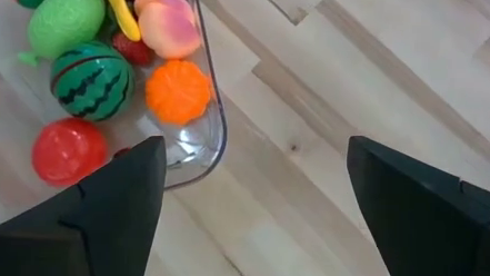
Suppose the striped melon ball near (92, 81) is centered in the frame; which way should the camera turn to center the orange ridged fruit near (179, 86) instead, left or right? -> Right.
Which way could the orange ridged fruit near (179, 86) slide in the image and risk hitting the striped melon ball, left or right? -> Left.
